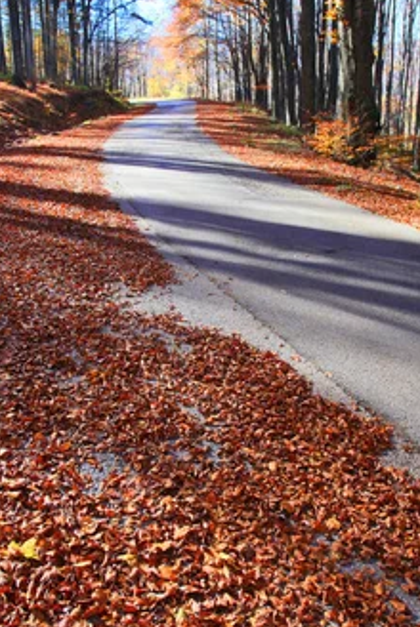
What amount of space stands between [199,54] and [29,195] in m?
46.6

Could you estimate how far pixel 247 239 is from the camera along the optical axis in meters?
7.41

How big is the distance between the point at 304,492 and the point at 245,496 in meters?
0.29

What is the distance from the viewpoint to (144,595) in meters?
2.35

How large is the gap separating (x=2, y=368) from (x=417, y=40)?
140 ft

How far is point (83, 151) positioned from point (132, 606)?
48.7 ft

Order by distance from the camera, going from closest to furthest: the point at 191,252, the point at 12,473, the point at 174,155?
the point at 12,473 → the point at 191,252 → the point at 174,155

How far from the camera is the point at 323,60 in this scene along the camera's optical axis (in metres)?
27.1

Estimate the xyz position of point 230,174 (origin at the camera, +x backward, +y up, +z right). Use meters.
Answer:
(-12.18, 2.83, 0.39)

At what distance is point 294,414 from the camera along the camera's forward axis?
3621 millimetres

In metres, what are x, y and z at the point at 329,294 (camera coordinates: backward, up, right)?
(-5.60, 0.18, 1.08)

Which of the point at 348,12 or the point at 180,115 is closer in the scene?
the point at 348,12

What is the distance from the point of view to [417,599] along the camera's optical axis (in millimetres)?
2408

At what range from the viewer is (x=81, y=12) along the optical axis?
39.4 m

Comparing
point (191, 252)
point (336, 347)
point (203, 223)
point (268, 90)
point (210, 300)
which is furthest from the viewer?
point (268, 90)

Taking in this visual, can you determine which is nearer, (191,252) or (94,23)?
(191,252)

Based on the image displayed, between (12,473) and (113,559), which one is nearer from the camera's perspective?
(113,559)

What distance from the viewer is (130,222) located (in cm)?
828

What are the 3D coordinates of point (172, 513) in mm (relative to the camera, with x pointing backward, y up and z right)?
(-2787, -929, -177)

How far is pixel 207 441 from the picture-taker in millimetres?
3366

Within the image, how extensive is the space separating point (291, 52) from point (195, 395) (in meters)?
22.5

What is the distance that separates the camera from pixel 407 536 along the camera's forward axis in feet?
8.86

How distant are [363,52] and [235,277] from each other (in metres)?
8.86
